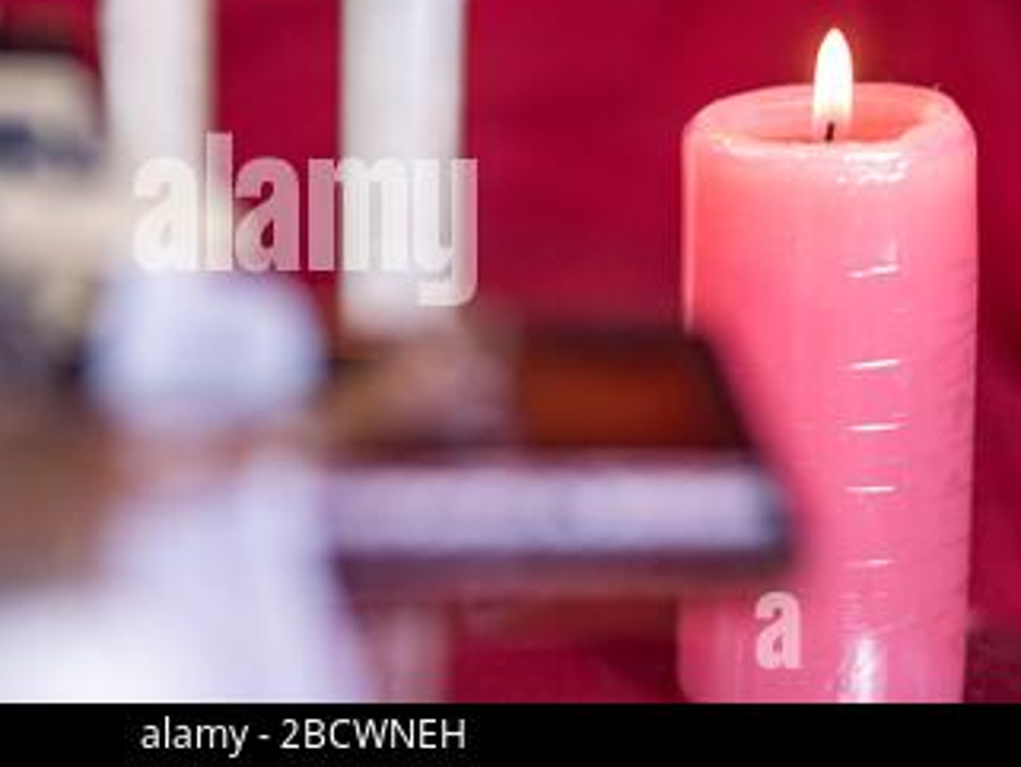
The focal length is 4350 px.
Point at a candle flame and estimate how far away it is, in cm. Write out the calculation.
Pixel: (831, 87)
Edge pixels: (828, 138), (834, 30)
Size in pixels = sqrt((834 - 828)^2 + (138 - 30)^2) = 108 px
Actual size ≈ 2.6 cm
Depth = focal length * actual size / size in pixels = 4350 * 2.6 / 108 = 104.7 cm
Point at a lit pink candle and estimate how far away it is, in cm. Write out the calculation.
Pixel: (841, 377)
Edge pixels: (834, 33), (854, 695)
Size in pixels = sqrt((854 - 834)^2 + (695 - 33)^2) = 662 px
Actual size ≈ 15.8 cm
Depth = focal length * actual size / size in pixels = 4350 * 15.8 / 662 = 103.8 cm
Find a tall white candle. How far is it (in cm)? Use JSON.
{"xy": [157, 1], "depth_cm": 101.8}
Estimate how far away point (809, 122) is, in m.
1.071
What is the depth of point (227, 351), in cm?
93.2
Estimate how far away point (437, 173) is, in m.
1.057
